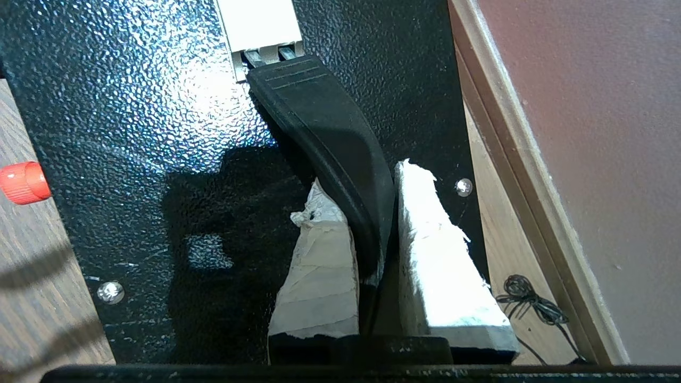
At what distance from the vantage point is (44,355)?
39.9 cm

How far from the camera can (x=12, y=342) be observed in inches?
15.33

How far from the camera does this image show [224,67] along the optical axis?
0.364ft

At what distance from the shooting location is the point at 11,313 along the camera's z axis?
1.296ft

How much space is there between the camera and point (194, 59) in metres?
0.11
